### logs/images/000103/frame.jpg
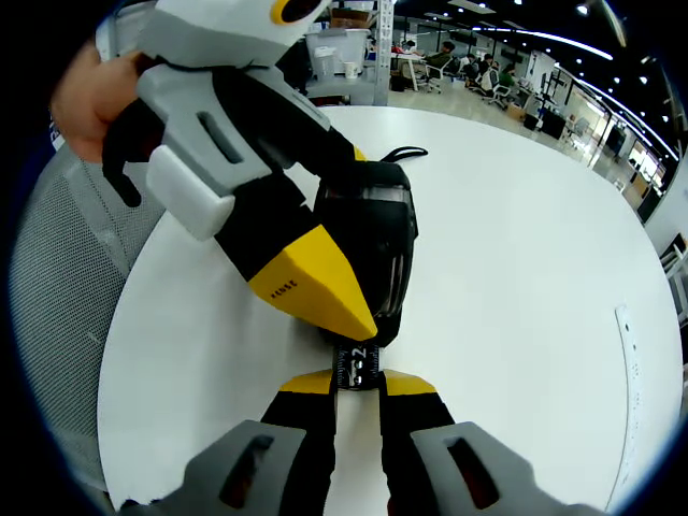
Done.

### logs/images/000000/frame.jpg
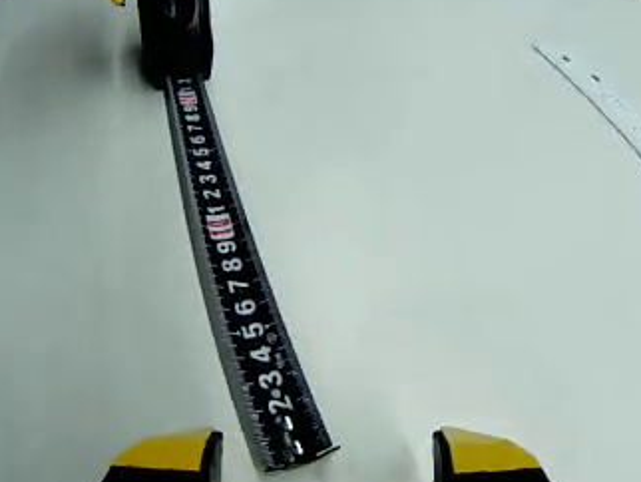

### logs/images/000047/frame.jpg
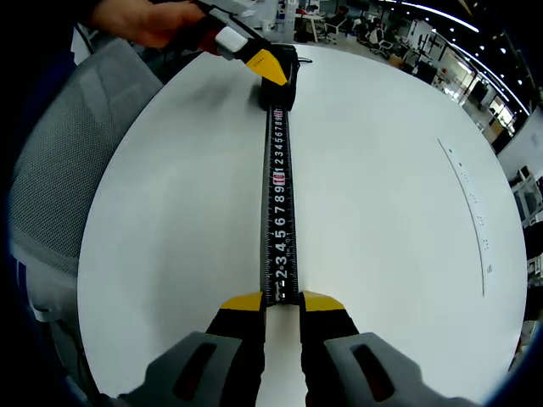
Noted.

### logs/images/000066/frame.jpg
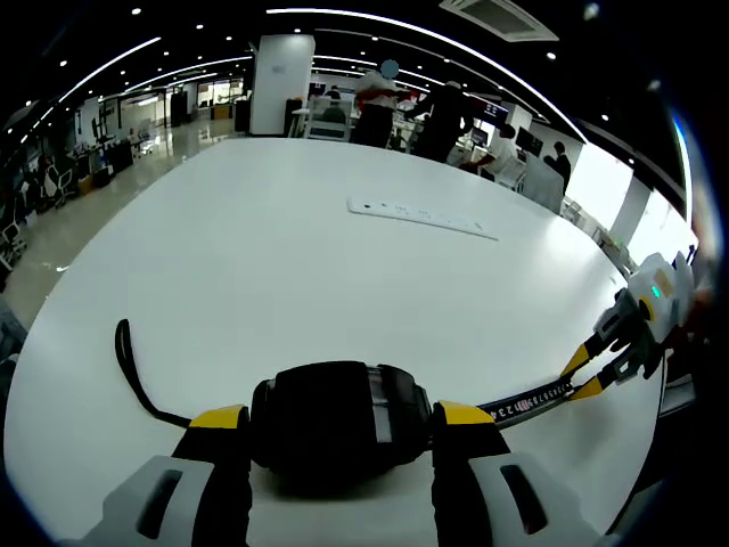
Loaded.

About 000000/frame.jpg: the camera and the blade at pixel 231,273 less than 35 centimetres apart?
yes
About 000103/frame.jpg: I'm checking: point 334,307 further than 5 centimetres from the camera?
yes
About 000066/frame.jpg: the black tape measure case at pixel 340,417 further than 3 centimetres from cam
yes
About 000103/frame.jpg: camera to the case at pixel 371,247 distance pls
It's about 8.8 centimetres away.
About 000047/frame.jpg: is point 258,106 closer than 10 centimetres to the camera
no
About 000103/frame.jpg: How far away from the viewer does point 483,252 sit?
Roughly 17.6 centimetres.
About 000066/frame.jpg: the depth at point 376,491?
Somewhere near 11.3 centimetres.
